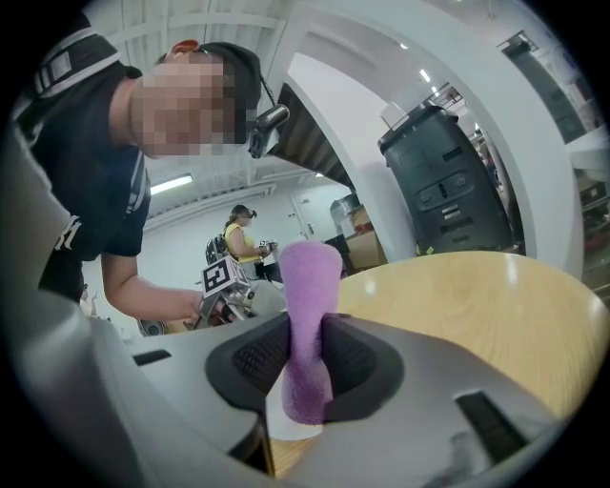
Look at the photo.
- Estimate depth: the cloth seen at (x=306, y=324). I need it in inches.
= 3.8
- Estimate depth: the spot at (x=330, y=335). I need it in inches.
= 3.5
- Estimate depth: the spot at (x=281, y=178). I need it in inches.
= 113.0
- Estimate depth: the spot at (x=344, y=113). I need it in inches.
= 42.9
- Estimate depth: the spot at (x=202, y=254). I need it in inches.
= 99.7
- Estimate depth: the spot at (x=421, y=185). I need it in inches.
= 27.6
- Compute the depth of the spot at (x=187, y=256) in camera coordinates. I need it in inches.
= 95.1
